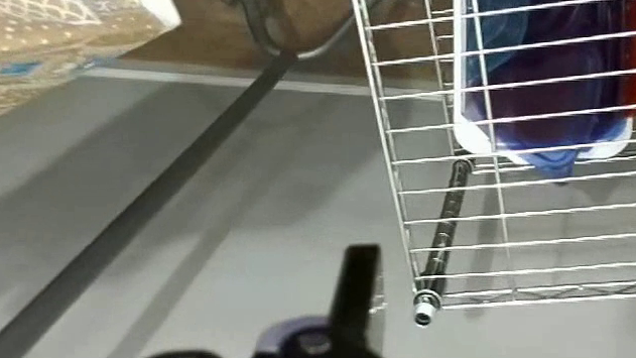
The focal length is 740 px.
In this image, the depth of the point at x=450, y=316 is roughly 88.3 centimeters.
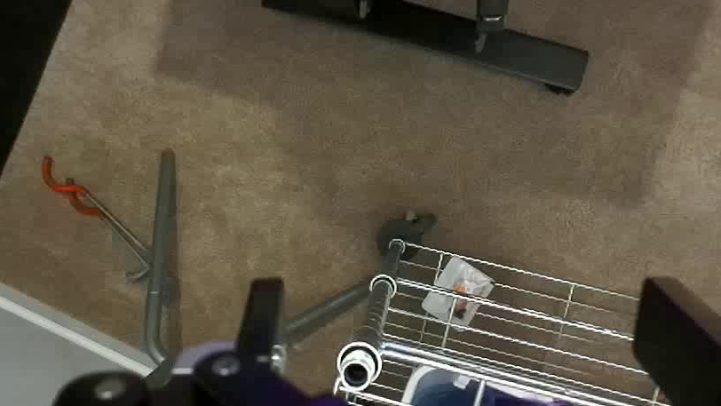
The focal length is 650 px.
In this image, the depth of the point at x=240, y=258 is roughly 145.1 centimeters.
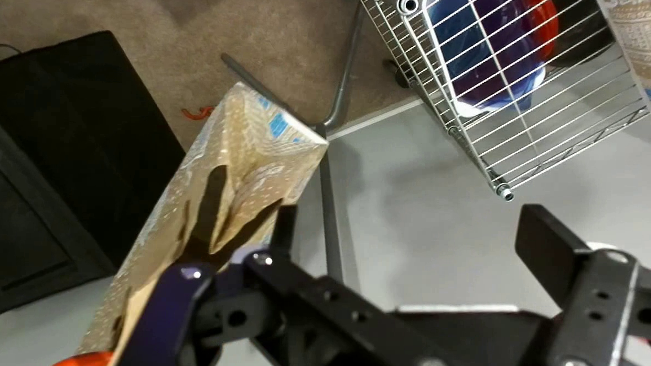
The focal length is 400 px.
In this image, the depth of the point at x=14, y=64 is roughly 104.2 centimeters.
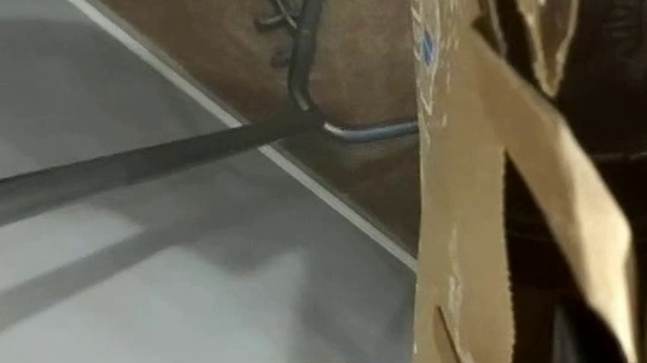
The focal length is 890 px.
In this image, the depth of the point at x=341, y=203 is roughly 164.0 centimeters.
